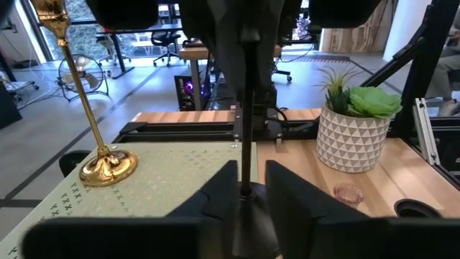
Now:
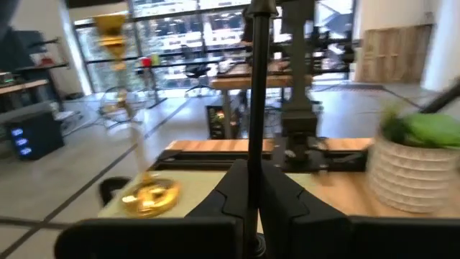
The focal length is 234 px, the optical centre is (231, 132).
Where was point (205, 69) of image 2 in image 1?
[175, 36]
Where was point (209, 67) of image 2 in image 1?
[179, 35]
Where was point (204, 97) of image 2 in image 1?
[174, 66]
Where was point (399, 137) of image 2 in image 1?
[341, 108]
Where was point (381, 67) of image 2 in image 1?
[347, 39]
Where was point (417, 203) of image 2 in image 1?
[353, 164]
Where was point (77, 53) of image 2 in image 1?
[25, 14]
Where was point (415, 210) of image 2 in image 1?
[351, 170]
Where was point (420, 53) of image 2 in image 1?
[383, 25]
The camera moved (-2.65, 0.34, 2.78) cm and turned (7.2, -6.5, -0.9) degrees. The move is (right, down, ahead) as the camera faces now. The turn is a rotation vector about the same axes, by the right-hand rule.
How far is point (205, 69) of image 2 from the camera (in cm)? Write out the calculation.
In image 1: (175, 36)
Lens distortion: small
Without the rotation = (175, 36) rotated by (-7.2, 6.5, 0.9) degrees = (205, 70)
Parallax in y = 70 - 69 = 1 px, too small to triangulate
Depth by eye ≈ 447.0 cm
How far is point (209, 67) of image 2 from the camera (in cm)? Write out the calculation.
In image 1: (179, 35)
Lens distortion: small
Without the rotation = (179, 35) rotated by (-7.2, 6.5, 0.9) degrees = (209, 69)
Parallax in y = 69 - 67 = 2 px, too small to triangulate
Depth by eye ≈ 447.4 cm
